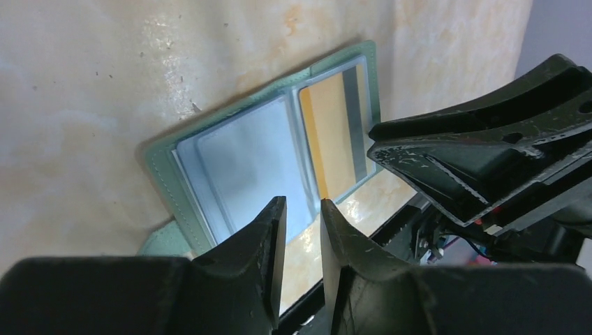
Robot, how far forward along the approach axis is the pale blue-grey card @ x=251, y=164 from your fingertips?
2.4 centimeters along the approach axis.

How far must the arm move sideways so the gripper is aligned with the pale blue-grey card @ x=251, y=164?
2.7 centimeters left, approximately.

